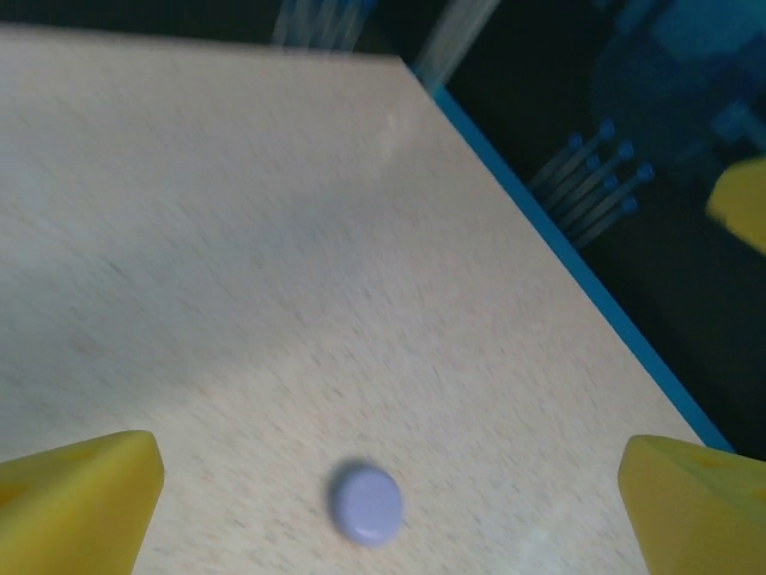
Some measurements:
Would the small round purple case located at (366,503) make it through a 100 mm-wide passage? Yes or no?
yes

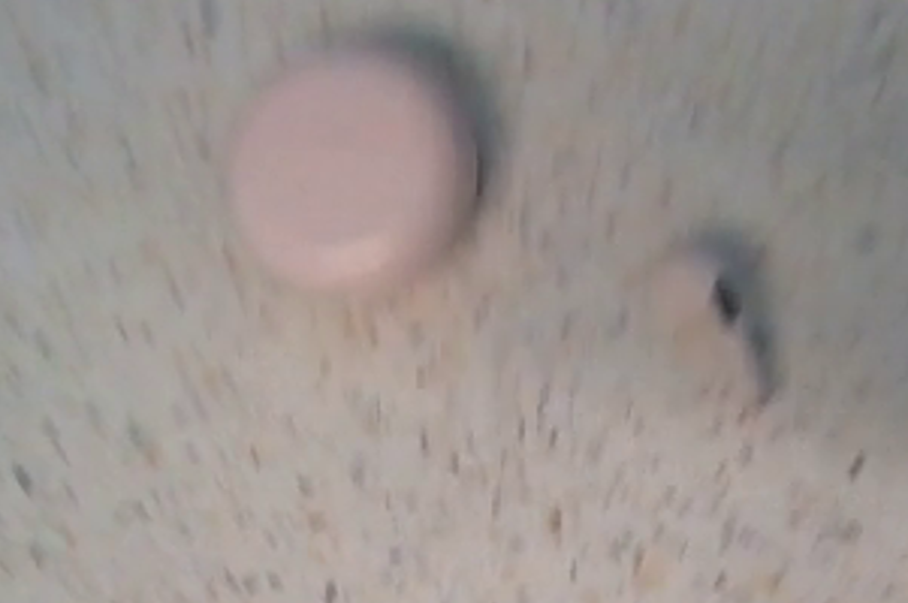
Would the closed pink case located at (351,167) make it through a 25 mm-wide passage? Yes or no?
no

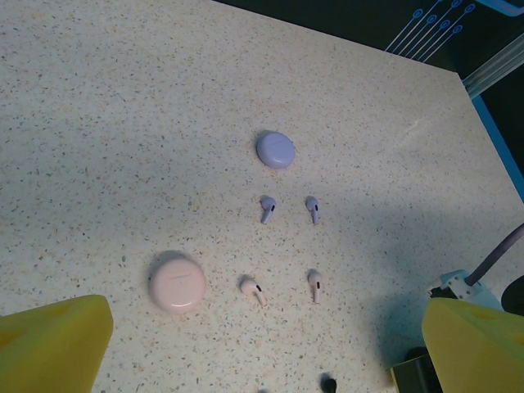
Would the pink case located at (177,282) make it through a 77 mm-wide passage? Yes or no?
yes

